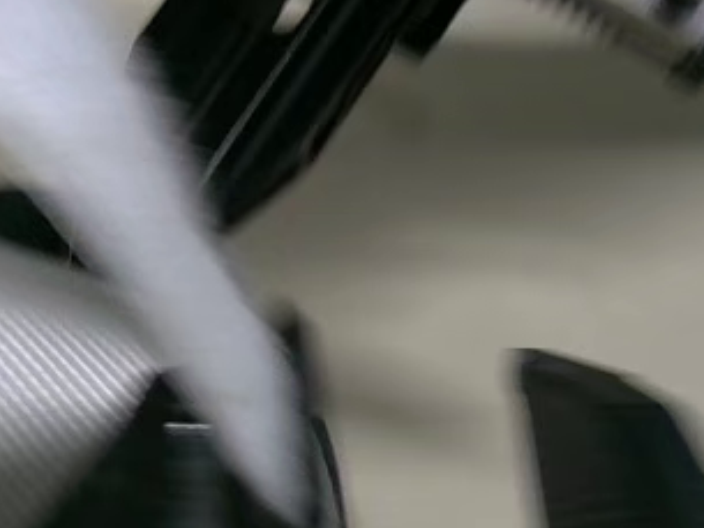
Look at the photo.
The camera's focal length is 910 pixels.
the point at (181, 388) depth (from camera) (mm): 79
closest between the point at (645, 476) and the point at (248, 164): point at (645, 476)
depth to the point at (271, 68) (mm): 132
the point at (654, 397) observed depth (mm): 84
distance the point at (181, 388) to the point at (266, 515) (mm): 14
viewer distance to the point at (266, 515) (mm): 80
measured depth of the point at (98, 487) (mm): 69
